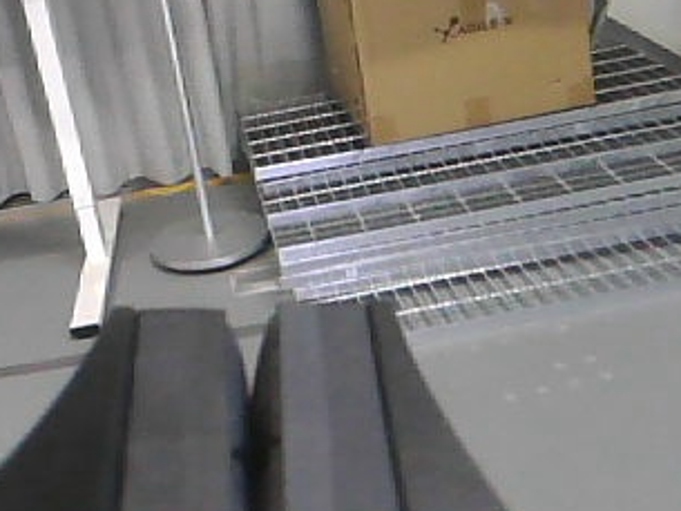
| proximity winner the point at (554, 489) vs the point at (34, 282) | The point at (554, 489) |
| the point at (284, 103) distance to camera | 2.77 meters |
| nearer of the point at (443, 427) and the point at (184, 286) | The point at (443, 427) |
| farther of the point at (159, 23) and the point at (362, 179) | The point at (159, 23) |
